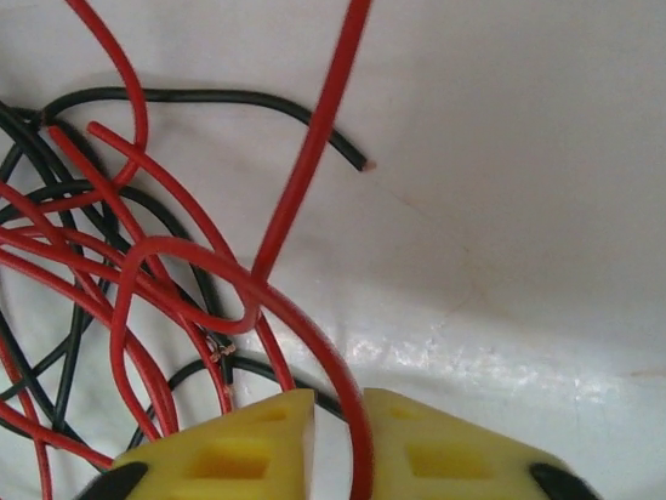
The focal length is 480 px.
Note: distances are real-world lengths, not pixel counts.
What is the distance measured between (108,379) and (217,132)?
0.09 metres

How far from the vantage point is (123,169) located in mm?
125

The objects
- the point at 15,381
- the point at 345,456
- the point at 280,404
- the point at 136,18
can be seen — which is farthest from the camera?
the point at 15,381

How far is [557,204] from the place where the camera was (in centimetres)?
9.9

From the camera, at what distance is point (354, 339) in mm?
124

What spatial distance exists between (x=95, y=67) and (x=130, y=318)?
0.239 feet

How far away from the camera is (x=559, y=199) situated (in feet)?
0.33

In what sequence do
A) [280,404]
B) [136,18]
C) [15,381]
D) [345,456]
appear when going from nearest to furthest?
[280,404] < [136,18] < [345,456] < [15,381]

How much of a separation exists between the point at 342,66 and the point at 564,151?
0.163 feet

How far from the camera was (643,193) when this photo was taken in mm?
94

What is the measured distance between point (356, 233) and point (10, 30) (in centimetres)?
11.1

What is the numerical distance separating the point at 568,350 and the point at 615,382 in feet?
0.04

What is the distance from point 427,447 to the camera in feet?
0.24

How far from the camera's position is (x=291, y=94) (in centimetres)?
11.0

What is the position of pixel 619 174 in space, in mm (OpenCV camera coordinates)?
(57, -15, 94)

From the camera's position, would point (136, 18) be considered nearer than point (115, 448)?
Yes

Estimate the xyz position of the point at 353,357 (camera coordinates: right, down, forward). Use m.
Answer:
(0.005, 0.028, 0.126)

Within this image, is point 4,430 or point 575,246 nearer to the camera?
point 575,246

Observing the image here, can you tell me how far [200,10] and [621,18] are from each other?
89 mm

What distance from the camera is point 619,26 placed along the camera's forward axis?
87 mm

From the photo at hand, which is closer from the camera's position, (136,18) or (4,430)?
(136,18)

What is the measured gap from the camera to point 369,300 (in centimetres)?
12.0

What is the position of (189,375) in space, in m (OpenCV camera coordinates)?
(-0.043, 0.038, 0.145)
